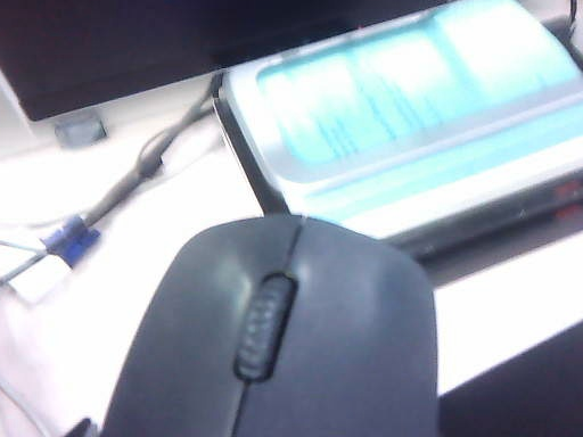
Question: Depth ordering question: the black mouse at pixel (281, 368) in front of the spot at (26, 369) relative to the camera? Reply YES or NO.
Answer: YES

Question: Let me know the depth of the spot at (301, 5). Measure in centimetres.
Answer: Close to 28.8 centimetres.

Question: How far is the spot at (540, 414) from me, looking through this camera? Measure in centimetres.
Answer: Somewhere near 36.0 centimetres.

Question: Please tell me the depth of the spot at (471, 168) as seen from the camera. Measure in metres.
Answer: That's 0.381 metres.

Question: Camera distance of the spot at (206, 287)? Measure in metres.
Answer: Close to 0.098 metres.

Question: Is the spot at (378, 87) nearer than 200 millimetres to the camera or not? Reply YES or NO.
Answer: NO

